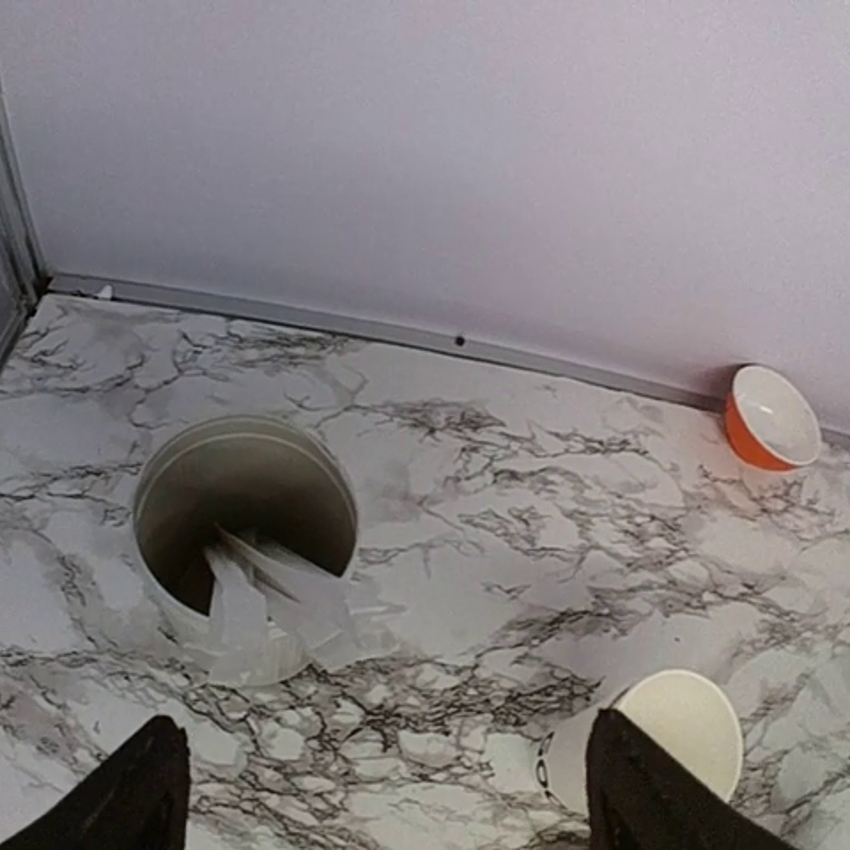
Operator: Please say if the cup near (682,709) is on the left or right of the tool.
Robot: Right.
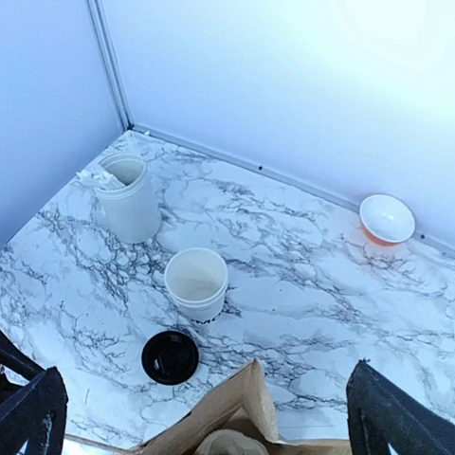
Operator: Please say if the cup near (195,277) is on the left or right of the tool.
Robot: Left.
